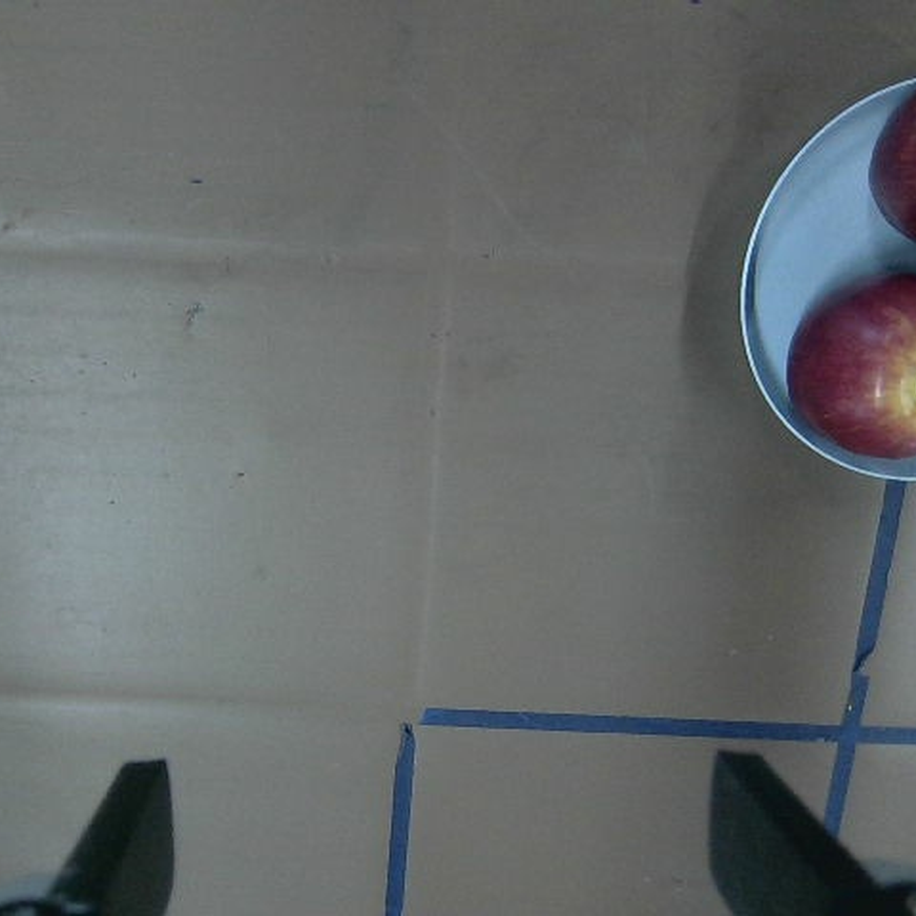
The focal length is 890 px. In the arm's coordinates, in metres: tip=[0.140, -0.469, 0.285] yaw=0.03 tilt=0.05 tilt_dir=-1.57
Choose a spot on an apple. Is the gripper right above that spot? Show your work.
Apple: pixel (882, 363)
Where the gripper would land: (399, 487)
Offset right in the picture: about 0.196 m
Offset up in the picture: about 0.060 m
Picture right, in the arm's axes = (cos(yaw), sin(yaw)) = (cos(0.03), sin(0.03)) = (1.000, 0.030)
Picture up, in the arm's axes = (-sin(yaw), cos(yaw)) = (-0.030, 1.000)
Move = offset right * picture right + offset up * picture up = 0.196 * (1.000, 0.030) + 0.060 * (-0.030, 1.000) = (0.194, 0.066) m
Target = tip + move = (0.140, -0.469) + (0.194, 0.066) = (0.334, -0.403) m
Distance to move = sqrt(0.194^2 + 0.066^2) = 0.205 m
Lined up (within 0.02 m)? 0.205 >= 0.02, so no
